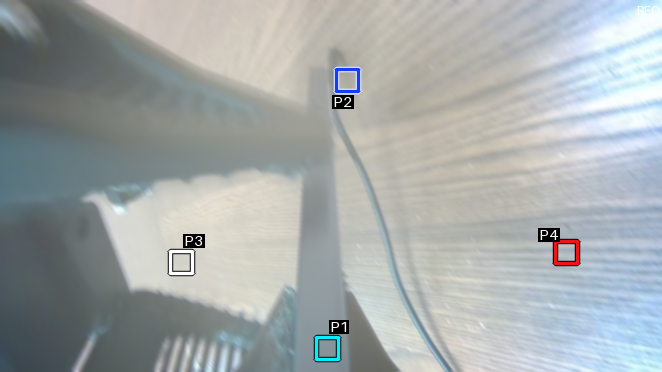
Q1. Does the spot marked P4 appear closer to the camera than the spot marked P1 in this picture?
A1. no

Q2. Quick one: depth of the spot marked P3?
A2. 28.3 inches, roughly.

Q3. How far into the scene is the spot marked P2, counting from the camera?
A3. Roughly 9.1 inches from the viewpoint.

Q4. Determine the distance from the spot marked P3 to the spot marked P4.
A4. Roughly 28.5 inches.

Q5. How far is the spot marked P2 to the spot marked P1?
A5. I get 7.7 inches.

